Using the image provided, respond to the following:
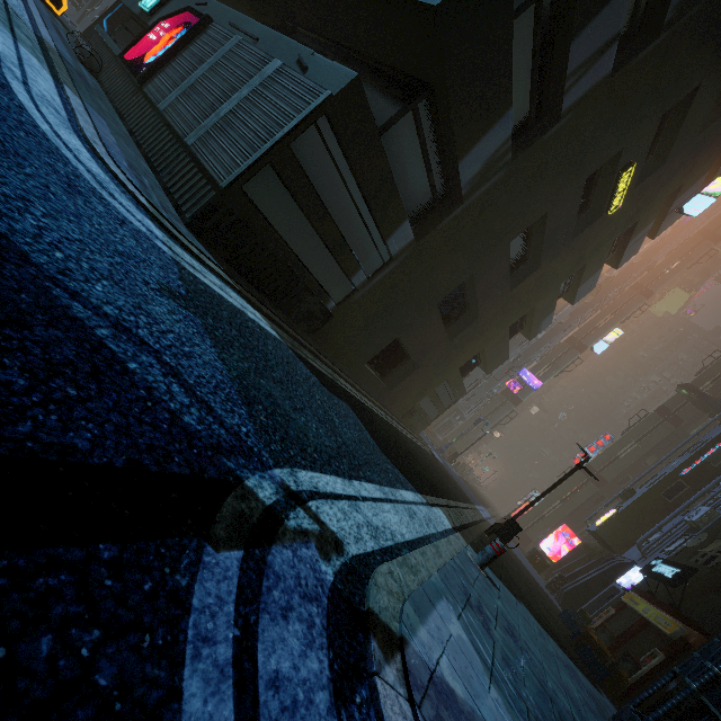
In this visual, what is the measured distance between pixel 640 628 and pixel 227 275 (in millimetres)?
15594

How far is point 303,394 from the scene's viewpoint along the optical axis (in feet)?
14.9

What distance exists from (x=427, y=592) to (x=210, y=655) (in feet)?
8.07

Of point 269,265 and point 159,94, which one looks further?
point 159,94

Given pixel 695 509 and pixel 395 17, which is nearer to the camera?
pixel 395 17

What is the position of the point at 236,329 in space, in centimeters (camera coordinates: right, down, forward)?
(-140, -35, 406)

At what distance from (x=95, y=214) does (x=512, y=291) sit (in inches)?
541

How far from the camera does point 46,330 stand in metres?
1.55

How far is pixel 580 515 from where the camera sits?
34969 mm

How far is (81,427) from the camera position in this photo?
1351 millimetres

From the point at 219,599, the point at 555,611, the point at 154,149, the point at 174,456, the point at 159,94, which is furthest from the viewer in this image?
the point at 555,611

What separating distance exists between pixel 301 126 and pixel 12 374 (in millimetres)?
5601

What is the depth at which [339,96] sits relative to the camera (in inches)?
217

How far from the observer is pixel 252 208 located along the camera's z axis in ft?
19.7

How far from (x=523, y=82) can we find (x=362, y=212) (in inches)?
186

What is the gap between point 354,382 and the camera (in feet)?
34.7

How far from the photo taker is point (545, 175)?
32.5 ft

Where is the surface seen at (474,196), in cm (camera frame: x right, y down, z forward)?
(282, -404, 889)

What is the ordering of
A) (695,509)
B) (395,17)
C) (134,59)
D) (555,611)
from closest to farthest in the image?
(395,17) → (134,59) → (555,611) → (695,509)

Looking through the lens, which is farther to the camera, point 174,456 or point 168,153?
point 168,153

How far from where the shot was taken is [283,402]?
11.9ft

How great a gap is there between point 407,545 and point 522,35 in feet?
30.8

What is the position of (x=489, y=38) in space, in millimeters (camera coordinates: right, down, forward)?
(2228, -5555, 6227)
